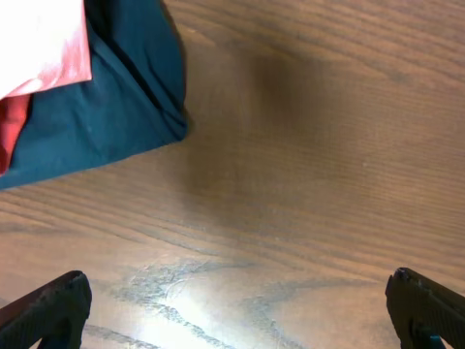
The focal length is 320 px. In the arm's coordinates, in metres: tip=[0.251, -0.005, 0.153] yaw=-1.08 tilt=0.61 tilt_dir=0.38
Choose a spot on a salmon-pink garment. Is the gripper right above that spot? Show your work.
Salmon-pink garment: pixel (10, 44)
Where the gripper would land: (221, 247)
Offset right in the picture: about -0.114 m
Offset up in the picture: about 0.109 m
Picture right, in the arm's axes = (cos(yaw), sin(yaw)) = (cos(-1.08), sin(-1.08)) = (0.471, -0.882)
Picture up, in the arm's axes = (-sin(yaw), cos(yaw)) = (0.882, 0.471)
Move = offset right * picture right + offset up * picture up = -0.114 * (0.471, -0.882) + 0.109 * (0.882, 0.471) = (0.042, 0.152) m
Target = tip + move = (0.251, -0.005) + (0.042, 0.152) = (0.293, 0.147) m
Distance to move = sqrt(0.042^2 + 0.152^2) = 0.158 m
Lined up (within 0.02 m)? 0.158 >= 0.02, so no
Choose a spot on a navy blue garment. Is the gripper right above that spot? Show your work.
Navy blue garment: pixel (105, 119)
Where the gripper would land: (221, 247)
Offset right in the picture: about -0.084 m
Offset up in the picture: about 0.089 m
Picture right, in the arm's axes = (cos(yaw), sin(yaw)) = (cos(-1.08), sin(-1.08)) = (0.471, -0.882)
Picture up, in the arm's axes = (-sin(yaw), cos(yaw)) = (0.882, 0.471)
Move = offset right * picture right + offset up * picture up = -0.084 * (0.471, -0.882) + 0.089 * (0.882, 0.471) = (0.039, 0.116) m
Target = tip + move = (0.251, -0.005) + (0.039, 0.116) = (0.290, 0.111) m
Distance to move = sqrt(0.039^2 + 0.116^2) = 0.122 m
Lined up (within 0.02 m)? 0.122 >= 0.02, so no
